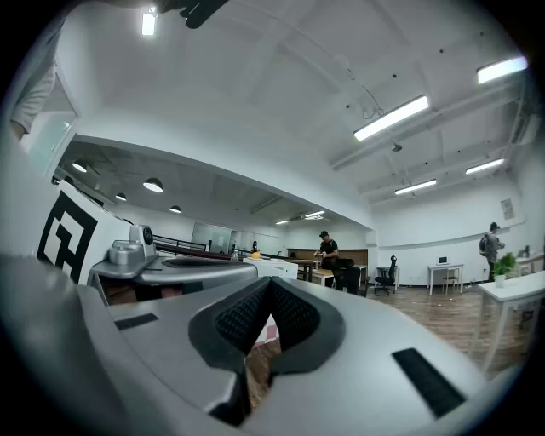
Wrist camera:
Which is farther from the spot the photo was taken from, the spot at pixel 367,215 or the spot at pixel 315,144?
the spot at pixel 367,215
How much more remote from the camera is the spot at pixel 368,237 than the spot at pixel 258,136?
around 2.19 m
I need to know which is nearer the camera, the spot at pixel 375,268 or the spot at pixel 381,173.
the spot at pixel 381,173
What is the distance between the camera and the spot at pixel 153,215?
around 4.34 m
Q: distance between the spot at pixel 315,144 and the spot at pixel 381,173?
around 2.27 m
